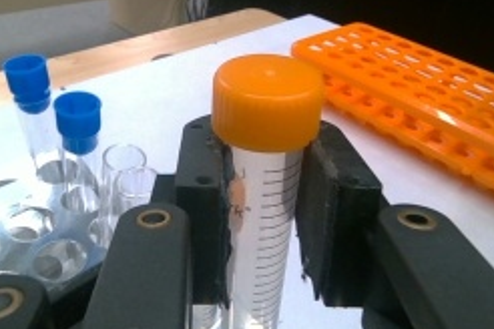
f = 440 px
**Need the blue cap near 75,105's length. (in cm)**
2.2

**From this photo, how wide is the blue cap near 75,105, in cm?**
1.4

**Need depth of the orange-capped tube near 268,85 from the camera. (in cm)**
9.2

